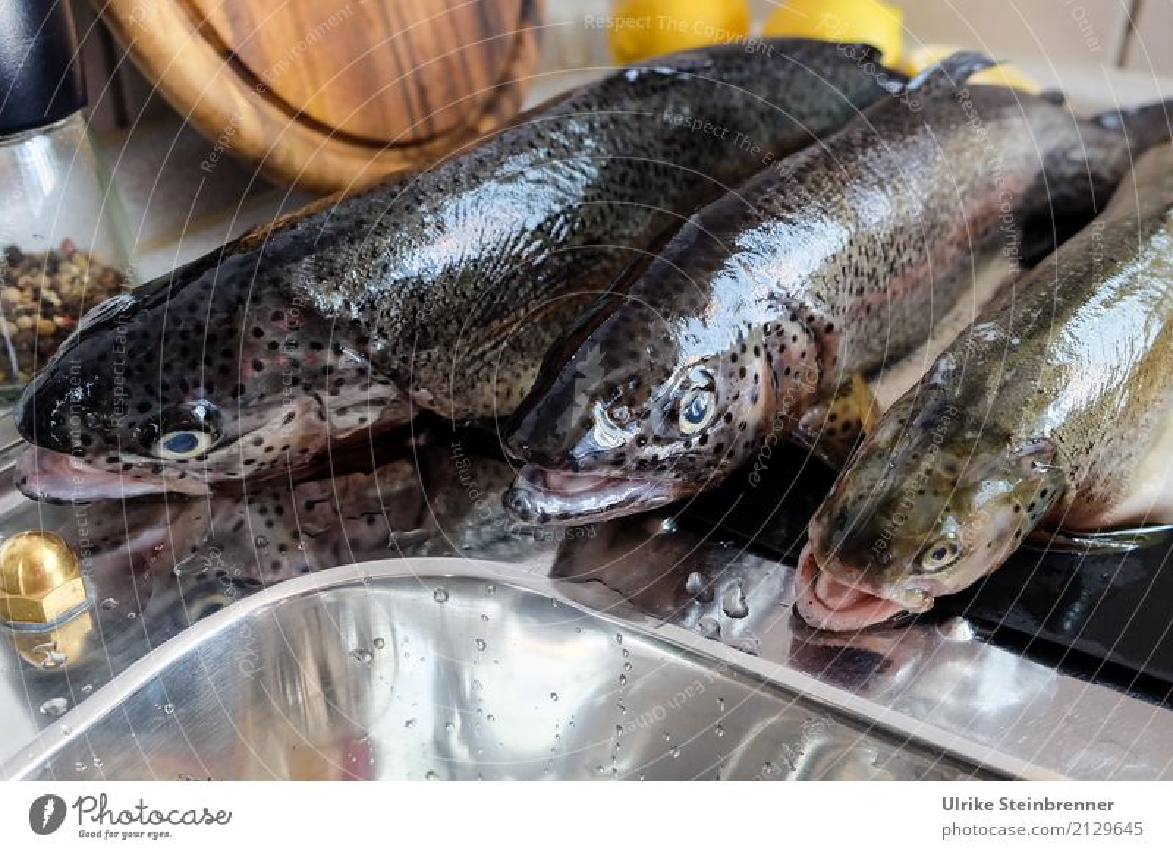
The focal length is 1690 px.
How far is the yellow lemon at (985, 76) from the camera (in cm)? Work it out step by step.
Edges: (901, 65), (1039, 86)
Real size ≈ 4.5 cm
Size in pixels = √((1039 - 901)² + (86 - 65)²) = 140 px
Distance = focal length · real size / size in pixels = 1690 · 4.5 / 140 = 54.3 cm
